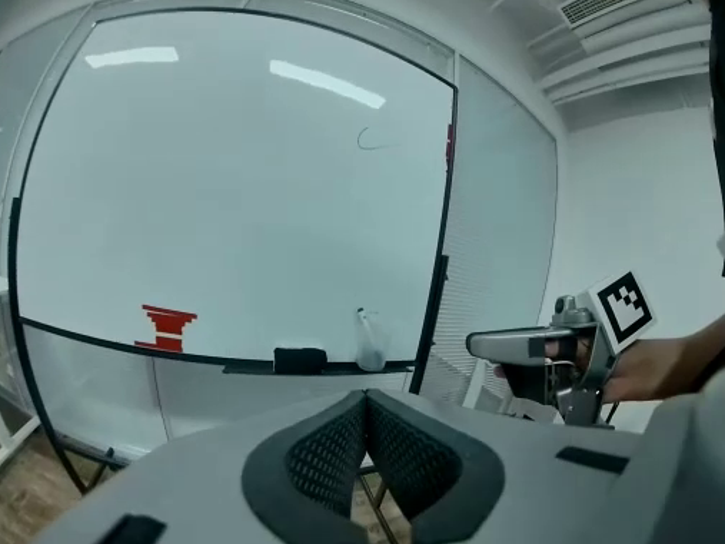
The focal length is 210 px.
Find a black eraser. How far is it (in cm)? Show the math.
Location: (301, 358)
Edges: (273, 361), (326, 361)
Span in pixels = 326 - 273 = 53 px
True span: about 12.0 cm
Distance = focal length * true span / span in pixels = 210 * 12.0 / 53 = 47.5 cm
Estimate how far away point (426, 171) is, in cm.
54.1
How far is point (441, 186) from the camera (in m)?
0.565
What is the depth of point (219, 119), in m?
0.344
